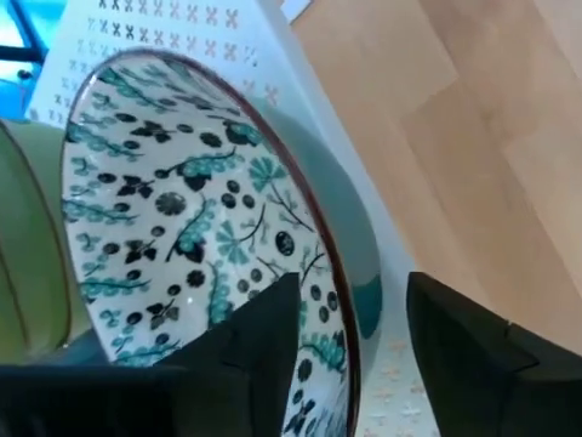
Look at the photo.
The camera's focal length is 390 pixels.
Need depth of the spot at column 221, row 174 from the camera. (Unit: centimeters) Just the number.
15
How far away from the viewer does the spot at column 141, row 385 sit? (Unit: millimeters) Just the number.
34
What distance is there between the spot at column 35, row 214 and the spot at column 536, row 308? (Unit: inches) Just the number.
10
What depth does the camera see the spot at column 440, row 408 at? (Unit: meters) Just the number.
0.08
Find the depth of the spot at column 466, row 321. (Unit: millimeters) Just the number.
71
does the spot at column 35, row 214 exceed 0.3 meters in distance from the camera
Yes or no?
no
